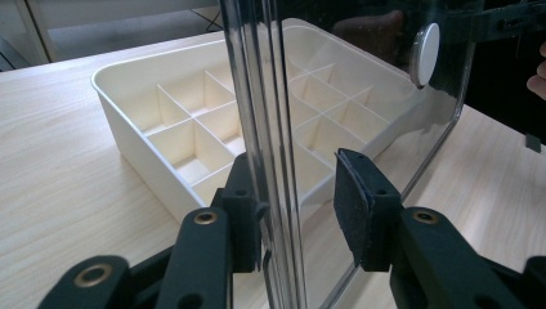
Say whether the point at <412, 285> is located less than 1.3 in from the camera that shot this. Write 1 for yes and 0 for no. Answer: 0
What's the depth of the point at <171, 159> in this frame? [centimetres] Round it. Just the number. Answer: 26
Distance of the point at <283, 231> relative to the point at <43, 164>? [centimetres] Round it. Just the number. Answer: 26
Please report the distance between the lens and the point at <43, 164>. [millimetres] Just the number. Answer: 243
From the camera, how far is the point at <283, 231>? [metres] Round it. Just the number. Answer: 0.08
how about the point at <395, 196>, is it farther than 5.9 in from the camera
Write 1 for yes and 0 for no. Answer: 0
